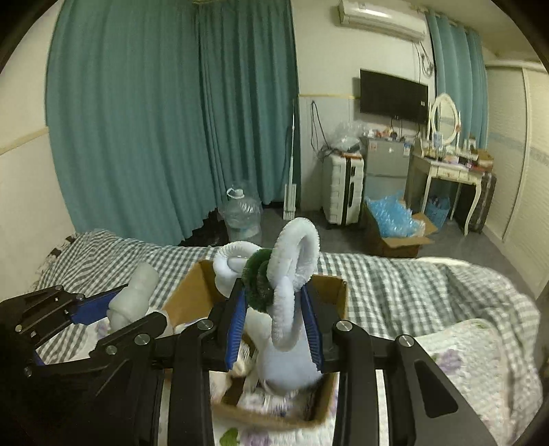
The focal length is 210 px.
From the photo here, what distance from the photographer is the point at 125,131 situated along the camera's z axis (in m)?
0.88

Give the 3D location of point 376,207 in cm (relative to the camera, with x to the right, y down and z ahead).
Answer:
(74.7, -16.5, 140.6)

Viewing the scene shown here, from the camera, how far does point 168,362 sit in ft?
0.20

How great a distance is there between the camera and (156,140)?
1167 millimetres

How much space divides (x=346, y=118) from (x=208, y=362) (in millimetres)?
2036

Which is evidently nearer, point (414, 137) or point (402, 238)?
point (402, 238)

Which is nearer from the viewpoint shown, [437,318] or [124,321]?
[124,321]

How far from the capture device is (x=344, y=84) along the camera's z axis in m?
1.50

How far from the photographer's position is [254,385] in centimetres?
19.1

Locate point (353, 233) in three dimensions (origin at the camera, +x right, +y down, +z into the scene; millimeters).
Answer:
(692, 26, 1755)

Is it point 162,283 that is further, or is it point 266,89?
point 266,89

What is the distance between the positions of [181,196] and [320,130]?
1.34 m

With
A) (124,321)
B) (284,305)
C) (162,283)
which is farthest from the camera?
(162,283)

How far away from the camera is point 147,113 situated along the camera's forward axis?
1.02 meters

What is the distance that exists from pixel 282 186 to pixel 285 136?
50.4 centimetres

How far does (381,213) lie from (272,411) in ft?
4.77

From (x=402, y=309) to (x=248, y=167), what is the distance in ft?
6.37

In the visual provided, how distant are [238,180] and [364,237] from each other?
1329mm

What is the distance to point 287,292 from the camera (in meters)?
0.10

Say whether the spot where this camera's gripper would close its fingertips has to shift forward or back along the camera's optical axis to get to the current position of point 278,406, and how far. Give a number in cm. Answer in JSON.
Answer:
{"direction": "forward", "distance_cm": 4.0}

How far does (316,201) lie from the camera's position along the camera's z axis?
2098mm

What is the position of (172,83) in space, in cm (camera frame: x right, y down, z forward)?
(-77.0, -111.4, 118.2)

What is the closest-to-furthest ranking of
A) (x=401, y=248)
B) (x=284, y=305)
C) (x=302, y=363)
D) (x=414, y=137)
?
1. (x=284, y=305)
2. (x=302, y=363)
3. (x=401, y=248)
4. (x=414, y=137)

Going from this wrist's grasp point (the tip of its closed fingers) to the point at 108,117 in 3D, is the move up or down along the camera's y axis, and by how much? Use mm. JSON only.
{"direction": "up", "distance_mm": 619}

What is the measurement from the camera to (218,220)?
6.282 ft

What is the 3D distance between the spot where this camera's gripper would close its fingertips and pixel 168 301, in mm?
189

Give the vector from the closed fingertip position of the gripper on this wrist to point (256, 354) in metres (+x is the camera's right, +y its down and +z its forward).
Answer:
(-0.022, 0.118, 0.103)
